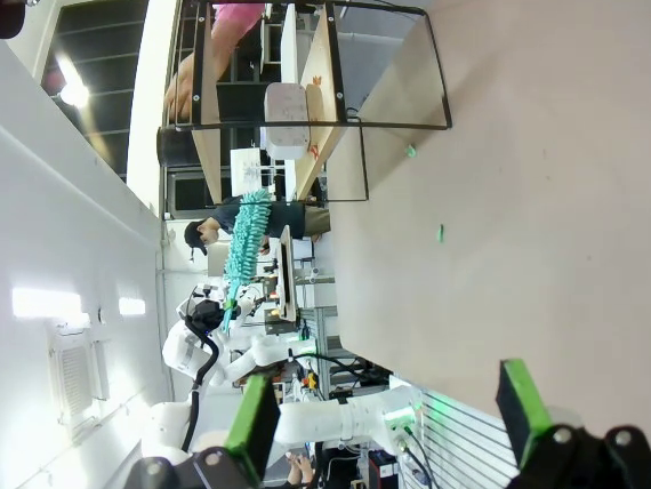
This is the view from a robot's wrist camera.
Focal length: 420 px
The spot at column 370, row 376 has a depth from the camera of 2.5 m.
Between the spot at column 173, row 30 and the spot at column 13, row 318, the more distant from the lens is the spot at column 173, row 30.
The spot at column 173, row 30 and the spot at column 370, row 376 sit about 5.4 m from each other.
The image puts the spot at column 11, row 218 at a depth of 2.1 m.
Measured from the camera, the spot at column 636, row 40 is 0.2 m away.
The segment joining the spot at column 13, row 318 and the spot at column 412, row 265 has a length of 2.5 m.
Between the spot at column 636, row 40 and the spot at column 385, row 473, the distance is 2.3 m.
